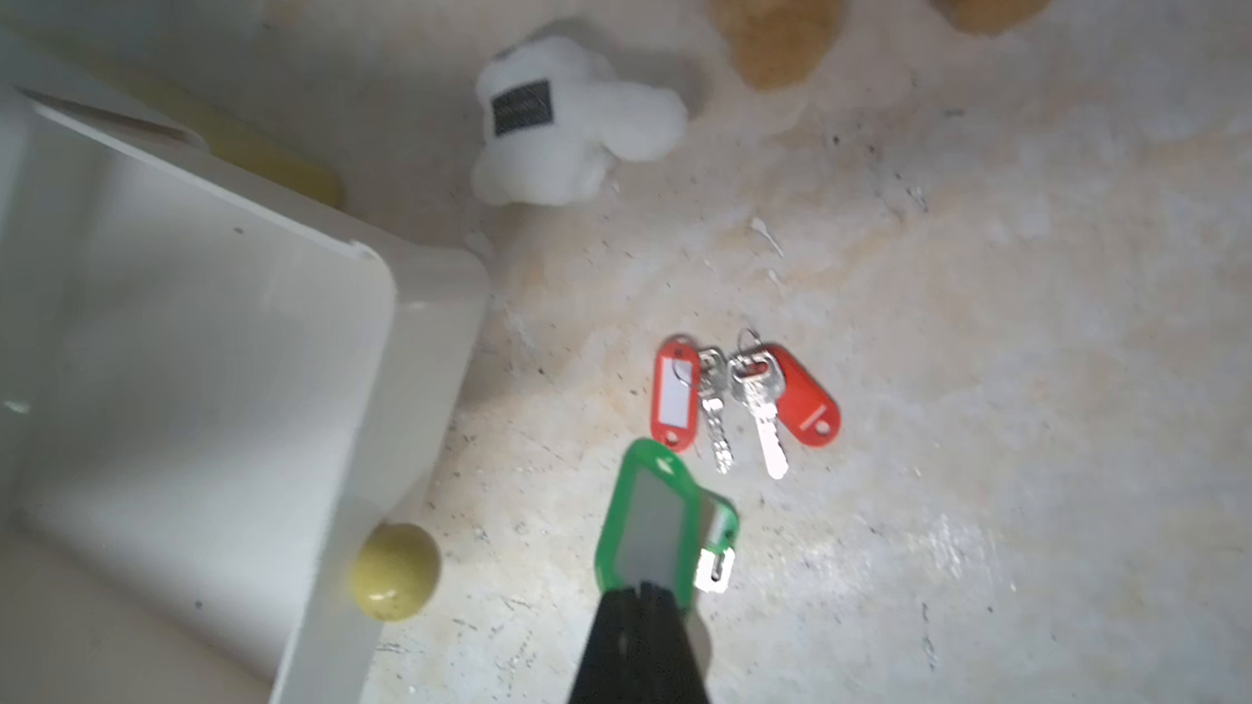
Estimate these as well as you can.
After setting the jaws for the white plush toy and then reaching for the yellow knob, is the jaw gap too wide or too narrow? too wide
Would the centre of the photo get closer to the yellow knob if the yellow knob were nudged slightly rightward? yes
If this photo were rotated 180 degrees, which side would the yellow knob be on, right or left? right
